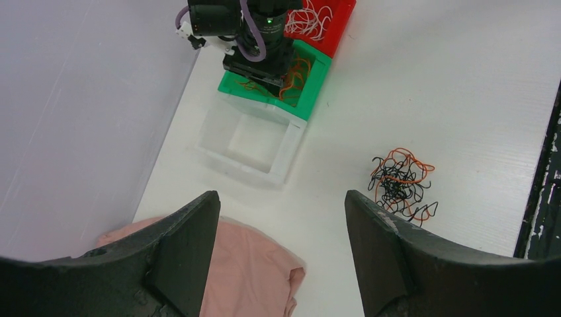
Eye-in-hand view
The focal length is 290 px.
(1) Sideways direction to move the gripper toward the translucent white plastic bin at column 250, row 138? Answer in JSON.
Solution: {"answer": "left"}
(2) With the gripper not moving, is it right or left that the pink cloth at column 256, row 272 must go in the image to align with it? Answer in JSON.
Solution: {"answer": "right"}
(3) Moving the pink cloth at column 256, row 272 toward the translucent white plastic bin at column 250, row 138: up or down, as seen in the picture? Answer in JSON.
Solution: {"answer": "up"}
